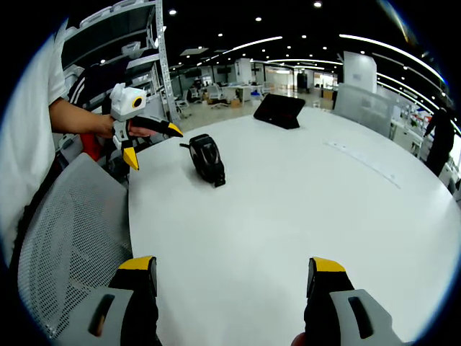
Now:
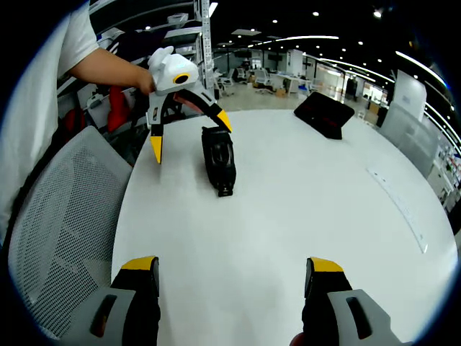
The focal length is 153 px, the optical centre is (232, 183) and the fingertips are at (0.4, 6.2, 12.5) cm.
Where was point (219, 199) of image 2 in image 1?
[215, 189]
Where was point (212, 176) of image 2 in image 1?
[206, 173]
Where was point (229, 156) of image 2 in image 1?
[216, 154]
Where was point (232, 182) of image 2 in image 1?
[223, 174]
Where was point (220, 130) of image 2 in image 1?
[203, 137]
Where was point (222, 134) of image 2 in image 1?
[206, 138]
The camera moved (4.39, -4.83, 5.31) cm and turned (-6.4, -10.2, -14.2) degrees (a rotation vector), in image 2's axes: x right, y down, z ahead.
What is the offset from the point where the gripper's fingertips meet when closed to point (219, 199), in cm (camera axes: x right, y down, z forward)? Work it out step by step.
In image 1: (215, 189)
Lens distortion: small
Corrected for the turn = (215, 189) rotated by (6.4, 10.2, 14.2) degrees = (243, 171)
Shift in y = 171 - 199 = -28 px
Pixels from centre = 171 - 183 = -12 px
Depth = (focal length * move down - pixels from centre * move ahead) / shift = (153 * (-4.83) - (-12) * 5.31) / (-28) = (-738.99 - (-63.72)) / (-28) = -675.27 / (-28) = 24.1 cm
Right of the camera = (x - centre x) * depth / focal length = (219 - 232) * 24.1 / 153 = -2.0 cm
Down from the camera = (y - centre y) * depth / focal length = (199 - 183) * 24.1 / 153 = 2.5 cm
Offset = (right, down, depth) - fingertips = (-2.0, 2.5, 24.1) - (0.4, 6.2, 12.5) = (-2.4, -3.7, 11.6) cm
If I closed now, would that point be between the fingertips? no
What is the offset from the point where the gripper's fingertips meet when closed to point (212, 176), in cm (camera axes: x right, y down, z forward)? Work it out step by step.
In image 1: (206, 173)
Lens distortion: small
Corrected for the turn = (206, 173) rotated by (6.4, 10.2, 14.2) degrees = (238, 153)
Shift in x = 238 - 212 = 26 px
Pixels from centre = 238 - 232 = 6 px
Depth = (focal length * move right - pixels from centre * move ahead) / shift = (153 * 4.39 - 6 * 5.31) / 26 = (671.67 - 31.86) / 26 = 639.81 / 26 = 24.6 cm
Right of the camera = (x - centre x) * depth / focal length = (212 - 232) * 24.6 / 153 = -3.2 cm
Down from the camera = (y - centre y) * depth / focal length = (176 - 183) * 24.6 / 153 = -1.1 cm
Offset = (right, down, depth) - fingertips = (-3.2, -1.1, 24.6) - (0.4, 6.2, 12.5) = (-3.6, -7.3, 12.1) cm
If I closed now, would that point be between the fingertips? no
